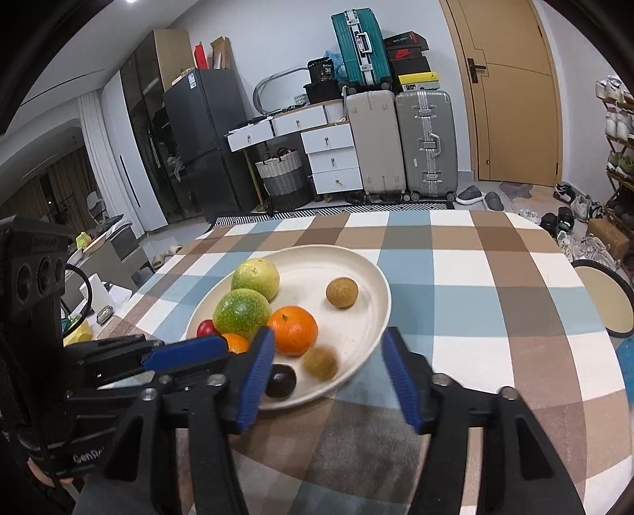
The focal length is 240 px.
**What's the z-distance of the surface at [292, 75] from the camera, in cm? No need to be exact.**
191

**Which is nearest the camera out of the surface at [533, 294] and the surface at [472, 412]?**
surface at [472, 412]

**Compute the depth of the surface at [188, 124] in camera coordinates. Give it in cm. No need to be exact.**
202

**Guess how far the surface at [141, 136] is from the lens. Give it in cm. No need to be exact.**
242

